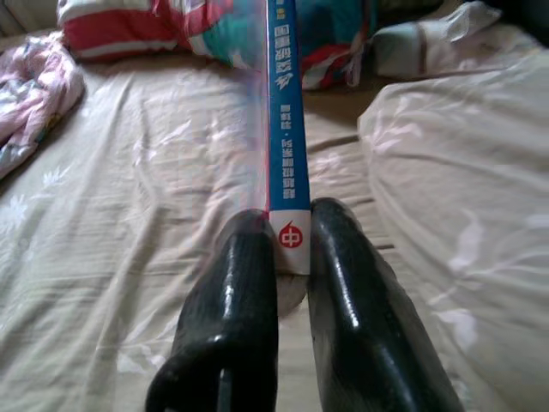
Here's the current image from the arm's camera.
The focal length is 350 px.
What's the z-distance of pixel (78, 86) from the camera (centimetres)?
approximately 80.1cm
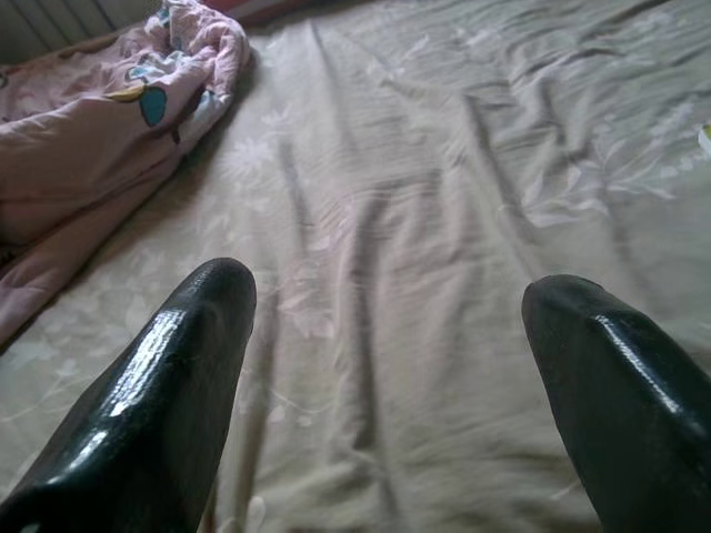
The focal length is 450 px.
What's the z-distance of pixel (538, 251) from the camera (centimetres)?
approximately 34.4cm
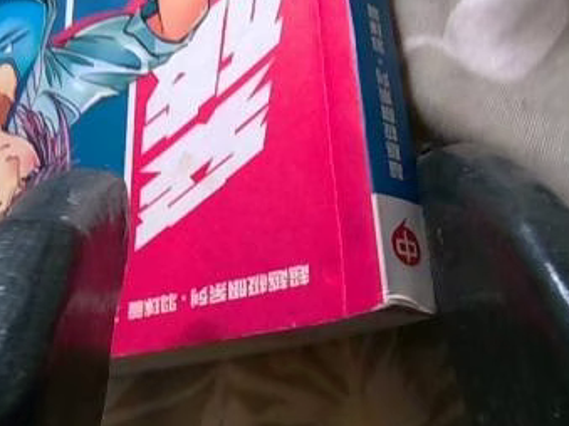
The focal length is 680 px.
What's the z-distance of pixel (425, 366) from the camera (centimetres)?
approximately 10.6cm
